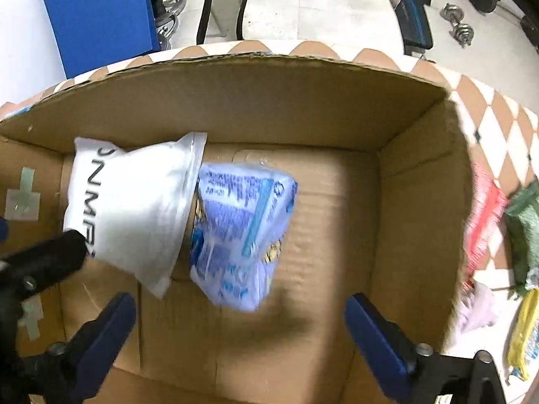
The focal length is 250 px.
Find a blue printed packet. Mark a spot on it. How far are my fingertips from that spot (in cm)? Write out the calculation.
Where the fingertips would meet: pixel (241, 291), depth ≈ 12.9 cm
Blue printed packet: pixel (244, 203), depth ≈ 16.3 cm
Forward = object depth − fingertip depth = 16.3 − 12.9 = 3.4 cm
Right of the fingertips ≈ 0.2 cm
Down from the fingertips ≈ -4.8 cm
Distance = √(forward² + right² + down²) = √(3.4² + 0.2² + (-4.8)²) = 5.9 cm
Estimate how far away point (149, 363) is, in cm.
21.8
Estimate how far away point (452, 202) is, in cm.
8.5
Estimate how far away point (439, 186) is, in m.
0.095
